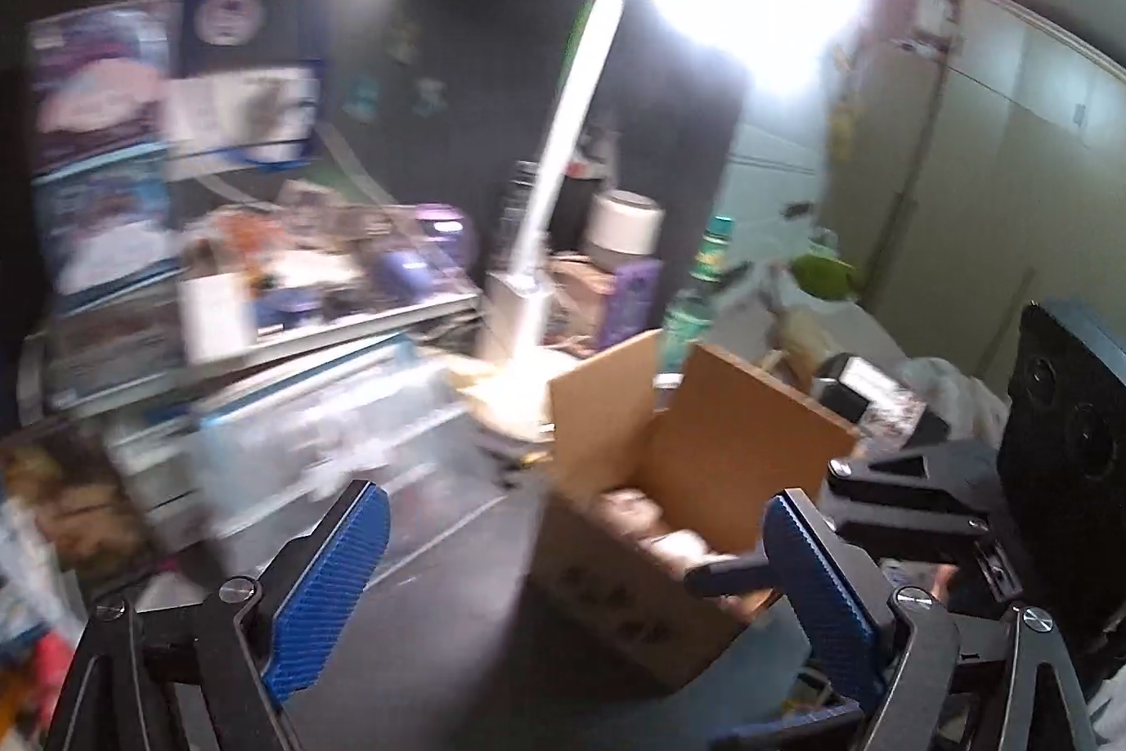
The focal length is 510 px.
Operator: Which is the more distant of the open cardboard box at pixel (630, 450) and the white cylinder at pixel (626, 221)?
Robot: I think the white cylinder.
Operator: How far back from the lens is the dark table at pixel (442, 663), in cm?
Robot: Estimated at 30.0 centimeters.
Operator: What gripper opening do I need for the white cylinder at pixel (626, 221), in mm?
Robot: Just about 93 millimeters.
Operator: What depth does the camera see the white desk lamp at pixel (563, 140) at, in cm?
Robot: 44.8 centimeters or so.
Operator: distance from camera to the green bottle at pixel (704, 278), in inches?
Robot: 21.5 inches or so.
